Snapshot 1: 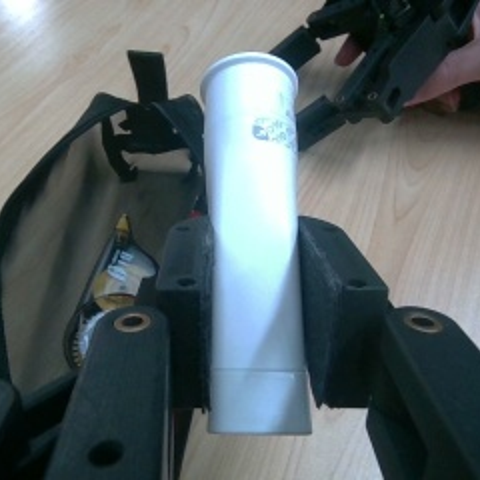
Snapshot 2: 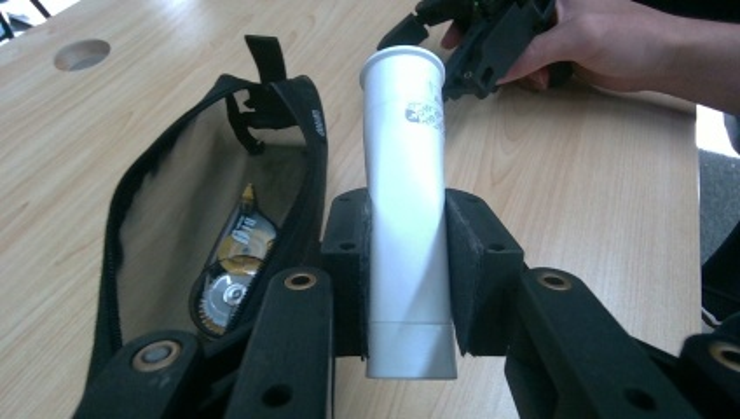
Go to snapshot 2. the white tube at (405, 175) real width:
19 millimeters.
